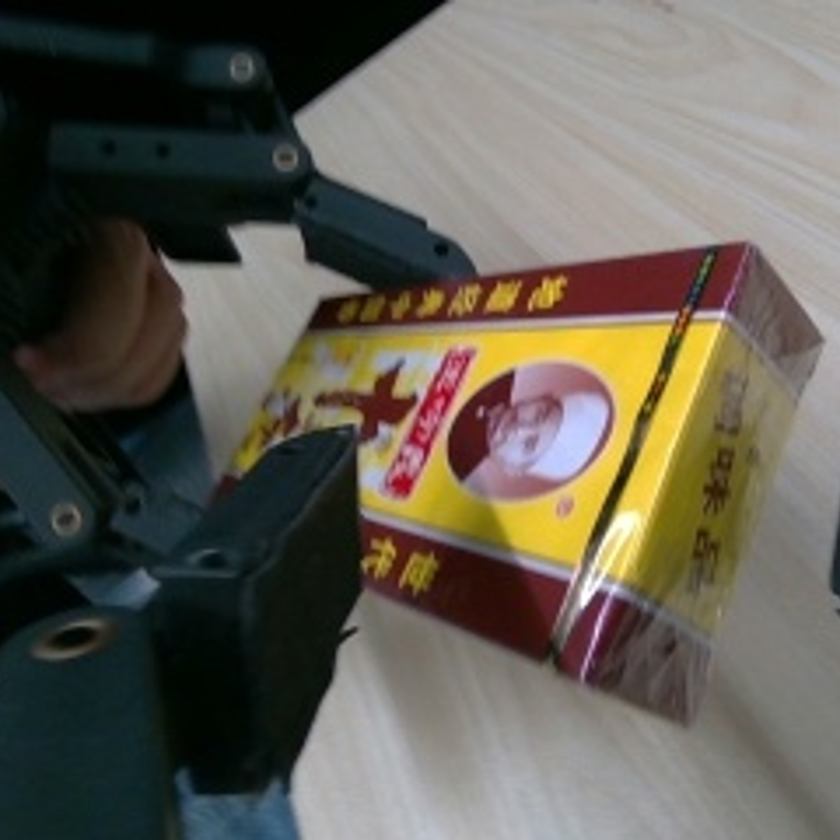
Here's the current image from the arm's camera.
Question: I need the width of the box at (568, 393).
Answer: roughly 2.3 inches

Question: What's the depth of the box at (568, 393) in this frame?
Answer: Roughly 4.4 inches from the viewpoint.

